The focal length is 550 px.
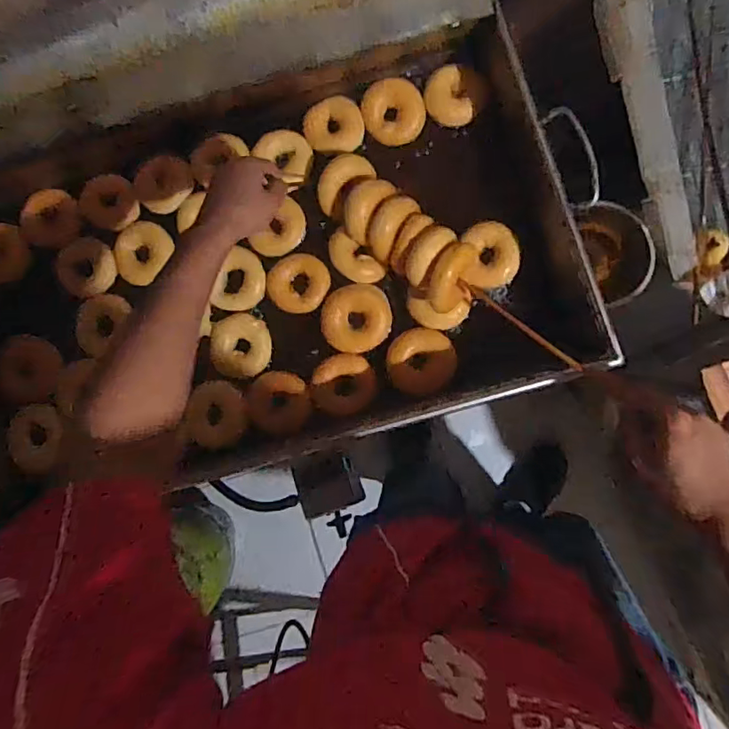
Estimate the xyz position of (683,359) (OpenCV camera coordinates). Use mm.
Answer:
(686, -21, 1214)

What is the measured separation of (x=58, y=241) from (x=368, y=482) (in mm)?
802

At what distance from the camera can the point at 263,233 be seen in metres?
0.74

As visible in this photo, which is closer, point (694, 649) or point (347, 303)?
point (347, 303)

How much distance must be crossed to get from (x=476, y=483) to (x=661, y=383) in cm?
51.0

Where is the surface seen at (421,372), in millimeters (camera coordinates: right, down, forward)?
(75, 5, 745)

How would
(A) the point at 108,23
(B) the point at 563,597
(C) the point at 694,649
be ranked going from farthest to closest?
1. (C) the point at 694,649
2. (A) the point at 108,23
3. (B) the point at 563,597

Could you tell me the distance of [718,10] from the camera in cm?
68.0

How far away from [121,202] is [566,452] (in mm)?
1177

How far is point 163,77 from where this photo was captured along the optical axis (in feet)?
2.20

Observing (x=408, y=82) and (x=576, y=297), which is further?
(x=408, y=82)

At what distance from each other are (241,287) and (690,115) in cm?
64.5

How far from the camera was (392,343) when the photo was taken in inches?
29.64

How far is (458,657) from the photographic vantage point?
365mm

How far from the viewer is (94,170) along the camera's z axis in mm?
858

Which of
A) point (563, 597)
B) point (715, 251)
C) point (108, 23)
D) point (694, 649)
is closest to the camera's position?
point (563, 597)

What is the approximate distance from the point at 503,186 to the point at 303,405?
1.292 feet

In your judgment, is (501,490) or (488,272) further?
(501,490)

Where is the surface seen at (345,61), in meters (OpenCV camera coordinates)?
(-0.026, -0.415, 0.691)

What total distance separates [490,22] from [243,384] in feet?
1.91

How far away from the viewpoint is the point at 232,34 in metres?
0.64

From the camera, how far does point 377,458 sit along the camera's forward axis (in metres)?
1.27

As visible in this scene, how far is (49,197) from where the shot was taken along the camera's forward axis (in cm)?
74.5
